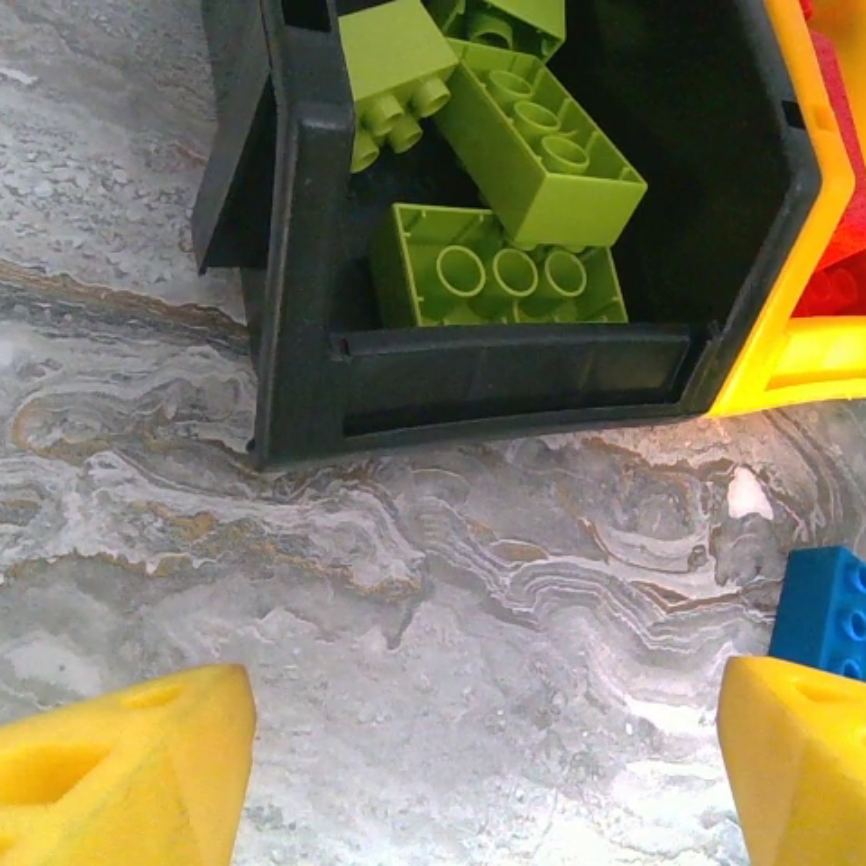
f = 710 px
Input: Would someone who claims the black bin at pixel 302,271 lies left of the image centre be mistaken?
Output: No.
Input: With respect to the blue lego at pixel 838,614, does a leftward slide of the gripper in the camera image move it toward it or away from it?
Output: Away from it.
